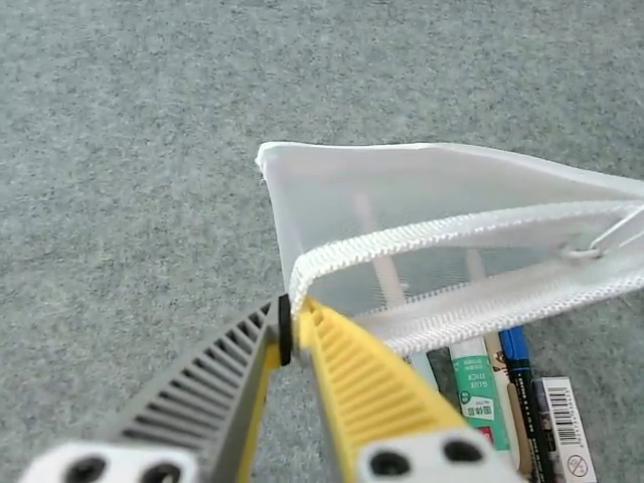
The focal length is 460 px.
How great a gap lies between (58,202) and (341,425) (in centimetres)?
28.0

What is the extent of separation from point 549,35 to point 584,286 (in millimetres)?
332

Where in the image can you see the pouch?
(433, 222)

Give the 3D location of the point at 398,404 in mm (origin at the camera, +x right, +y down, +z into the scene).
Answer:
(17, 33, 91)

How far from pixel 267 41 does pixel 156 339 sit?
24.8cm

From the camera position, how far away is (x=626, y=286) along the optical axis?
5.54 inches

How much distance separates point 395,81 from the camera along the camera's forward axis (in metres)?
0.361

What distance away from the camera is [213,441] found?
79 millimetres

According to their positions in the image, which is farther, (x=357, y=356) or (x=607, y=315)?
(x=607, y=315)

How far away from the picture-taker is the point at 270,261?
11.46 inches

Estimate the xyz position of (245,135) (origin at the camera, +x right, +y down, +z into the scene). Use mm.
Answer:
(-48, -74, 332)

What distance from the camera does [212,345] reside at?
10.6 centimetres

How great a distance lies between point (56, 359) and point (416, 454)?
0.814 ft

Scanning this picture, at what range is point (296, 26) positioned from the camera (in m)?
0.380

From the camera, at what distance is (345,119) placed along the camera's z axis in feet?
1.123

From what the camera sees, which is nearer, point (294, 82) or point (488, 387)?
point (488, 387)

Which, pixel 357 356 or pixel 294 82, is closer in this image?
pixel 357 356

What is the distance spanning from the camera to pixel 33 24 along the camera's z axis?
1.200ft
